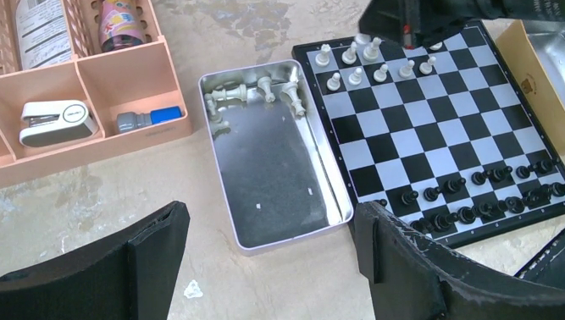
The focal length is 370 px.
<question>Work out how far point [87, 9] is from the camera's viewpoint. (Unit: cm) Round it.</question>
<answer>45</answer>
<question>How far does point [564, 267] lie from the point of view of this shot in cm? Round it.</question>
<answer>39</answer>
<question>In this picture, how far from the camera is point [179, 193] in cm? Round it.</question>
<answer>39</answer>
